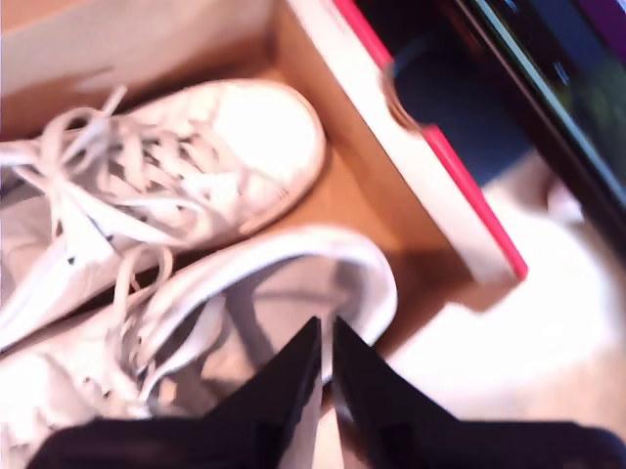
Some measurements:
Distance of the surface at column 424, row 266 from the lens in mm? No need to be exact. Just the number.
290
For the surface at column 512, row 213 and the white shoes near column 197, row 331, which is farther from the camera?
surface at column 512, row 213
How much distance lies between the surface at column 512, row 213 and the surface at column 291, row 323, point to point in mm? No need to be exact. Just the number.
199
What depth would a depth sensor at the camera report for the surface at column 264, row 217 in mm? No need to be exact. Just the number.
268
